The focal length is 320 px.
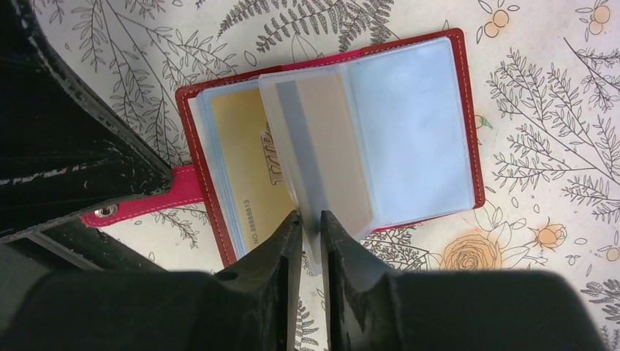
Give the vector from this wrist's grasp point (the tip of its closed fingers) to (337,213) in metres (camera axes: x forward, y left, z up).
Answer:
(0.012, -0.013, 0.001)

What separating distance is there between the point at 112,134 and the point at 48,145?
0.80 inches

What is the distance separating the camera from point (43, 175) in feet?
0.38

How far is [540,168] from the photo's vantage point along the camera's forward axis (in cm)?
19.3

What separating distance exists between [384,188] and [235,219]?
3.33 inches

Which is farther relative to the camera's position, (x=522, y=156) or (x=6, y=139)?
(x=522, y=156)

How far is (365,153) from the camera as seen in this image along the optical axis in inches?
6.89

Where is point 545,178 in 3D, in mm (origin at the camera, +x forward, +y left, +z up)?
(194, -144, 0)

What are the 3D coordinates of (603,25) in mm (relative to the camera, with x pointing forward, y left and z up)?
(182, -169, 89)

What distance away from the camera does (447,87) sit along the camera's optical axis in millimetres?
173

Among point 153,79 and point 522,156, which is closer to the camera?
point 153,79

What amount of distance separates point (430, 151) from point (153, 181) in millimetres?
146

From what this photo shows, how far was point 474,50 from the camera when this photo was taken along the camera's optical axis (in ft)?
0.59

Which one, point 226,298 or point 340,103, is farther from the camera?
point 340,103

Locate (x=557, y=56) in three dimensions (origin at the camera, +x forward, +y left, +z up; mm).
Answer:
(183, -143, 72)

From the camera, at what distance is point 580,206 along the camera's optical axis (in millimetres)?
199

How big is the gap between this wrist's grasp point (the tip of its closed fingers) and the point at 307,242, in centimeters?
1.2

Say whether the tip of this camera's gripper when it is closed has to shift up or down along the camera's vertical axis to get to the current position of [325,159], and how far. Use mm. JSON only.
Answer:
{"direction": "up", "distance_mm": 28}

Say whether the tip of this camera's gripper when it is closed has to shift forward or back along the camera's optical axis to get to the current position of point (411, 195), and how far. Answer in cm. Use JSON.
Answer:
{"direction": "forward", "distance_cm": 3.1}

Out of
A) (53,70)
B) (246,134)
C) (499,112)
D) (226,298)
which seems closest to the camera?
(226,298)

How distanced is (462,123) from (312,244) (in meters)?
0.11

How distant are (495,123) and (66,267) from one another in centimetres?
26.6

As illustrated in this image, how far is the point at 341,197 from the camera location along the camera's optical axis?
164 mm

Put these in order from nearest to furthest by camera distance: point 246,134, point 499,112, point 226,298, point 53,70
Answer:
point 226,298, point 53,70, point 246,134, point 499,112

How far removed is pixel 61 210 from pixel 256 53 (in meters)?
0.12

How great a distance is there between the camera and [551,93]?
18.6cm

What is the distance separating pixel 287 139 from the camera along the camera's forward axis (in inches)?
5.95
